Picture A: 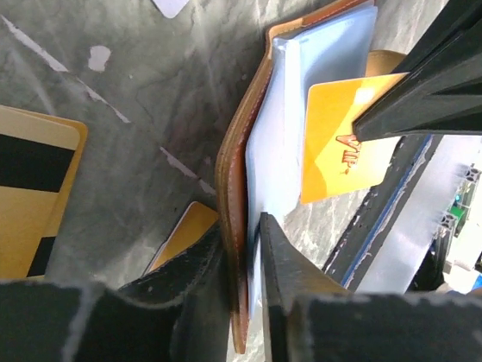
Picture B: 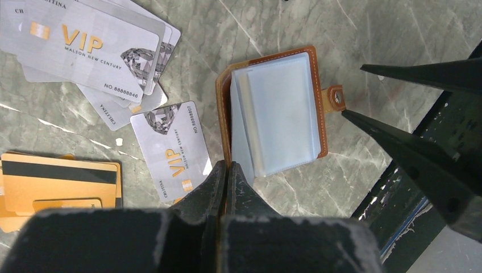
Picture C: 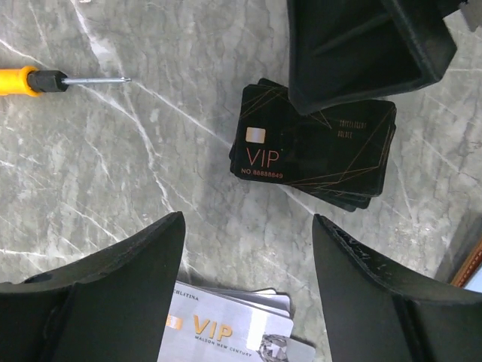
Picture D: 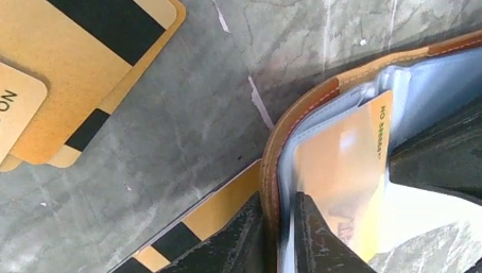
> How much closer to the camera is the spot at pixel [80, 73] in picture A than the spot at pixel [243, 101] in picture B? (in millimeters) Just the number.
92
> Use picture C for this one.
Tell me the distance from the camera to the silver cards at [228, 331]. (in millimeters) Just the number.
210
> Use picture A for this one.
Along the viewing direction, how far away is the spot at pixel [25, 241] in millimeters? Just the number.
104
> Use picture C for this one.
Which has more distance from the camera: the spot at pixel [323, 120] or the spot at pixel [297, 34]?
spot at pixel [323, 120]
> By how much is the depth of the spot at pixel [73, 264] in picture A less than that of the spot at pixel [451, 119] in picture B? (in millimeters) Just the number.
132
